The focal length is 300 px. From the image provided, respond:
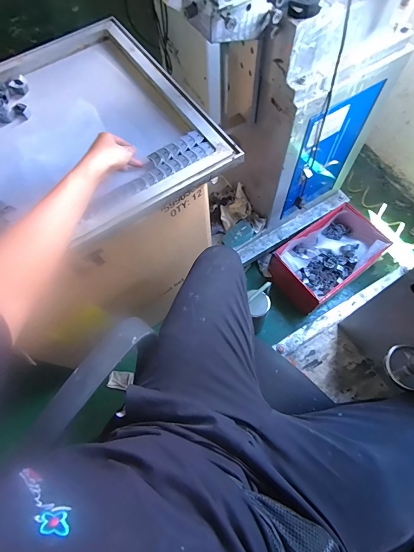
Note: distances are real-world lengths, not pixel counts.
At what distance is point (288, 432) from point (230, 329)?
19.3cm

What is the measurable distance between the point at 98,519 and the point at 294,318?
3.309 ft

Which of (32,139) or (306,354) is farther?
(306,354)

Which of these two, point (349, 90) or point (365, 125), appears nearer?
point (349, 90)

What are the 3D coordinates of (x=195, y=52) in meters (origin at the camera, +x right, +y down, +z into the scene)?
(-0.047, -0.895, 1.215)

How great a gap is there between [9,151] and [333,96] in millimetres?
744

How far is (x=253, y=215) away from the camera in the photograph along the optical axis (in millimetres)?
1158

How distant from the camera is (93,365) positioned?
0.478 metres

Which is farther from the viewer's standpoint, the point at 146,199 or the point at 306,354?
the point at 306,354

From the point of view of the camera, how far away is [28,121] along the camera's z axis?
27.59 inches

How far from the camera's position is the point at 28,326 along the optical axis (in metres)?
0.674

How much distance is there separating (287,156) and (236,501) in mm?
776

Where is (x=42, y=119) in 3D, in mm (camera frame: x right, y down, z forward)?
(-381, -364, 706)

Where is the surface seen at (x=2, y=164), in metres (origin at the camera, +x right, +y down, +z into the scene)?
(-0.439, -0.238, 0.652)

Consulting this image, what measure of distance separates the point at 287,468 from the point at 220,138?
0.591 m

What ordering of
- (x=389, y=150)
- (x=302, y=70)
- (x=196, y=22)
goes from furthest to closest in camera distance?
(x=389, y=150) > (x=302, y=70) > (x=196, y=22)

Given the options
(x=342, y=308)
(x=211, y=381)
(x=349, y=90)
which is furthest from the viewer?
(x=342, y=308)

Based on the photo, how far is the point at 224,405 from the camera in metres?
0.486

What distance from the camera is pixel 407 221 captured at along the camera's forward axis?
4.203 feet

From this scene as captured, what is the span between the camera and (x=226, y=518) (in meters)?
0.311

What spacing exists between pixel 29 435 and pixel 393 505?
0.516 m

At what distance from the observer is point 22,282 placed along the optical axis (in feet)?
2.521

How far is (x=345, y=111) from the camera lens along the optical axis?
2.629 ft
